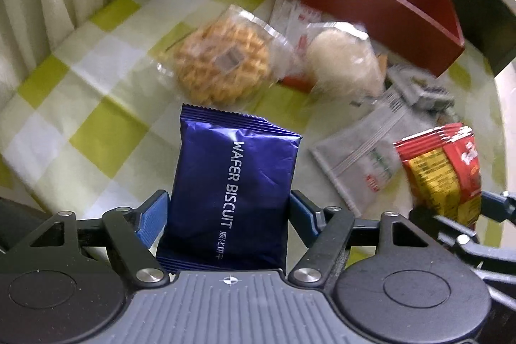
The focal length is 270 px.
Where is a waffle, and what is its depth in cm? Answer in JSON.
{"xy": [221, 62], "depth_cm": 21.4}
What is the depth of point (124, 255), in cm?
6.8
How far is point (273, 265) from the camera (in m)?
0.126
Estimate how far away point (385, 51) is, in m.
0.287
